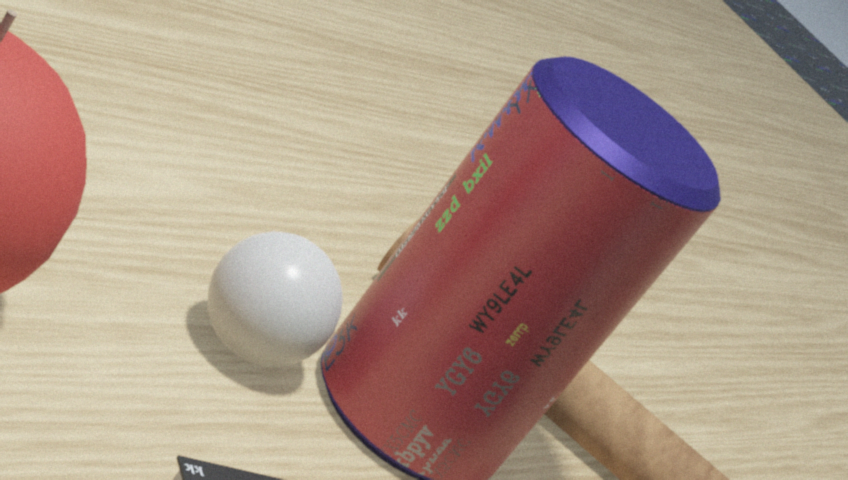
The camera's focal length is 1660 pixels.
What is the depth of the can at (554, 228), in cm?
49.1
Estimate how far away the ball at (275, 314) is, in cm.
48.3
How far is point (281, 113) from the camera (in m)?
0.645
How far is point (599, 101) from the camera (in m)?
0.466
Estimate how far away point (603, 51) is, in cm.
97.2
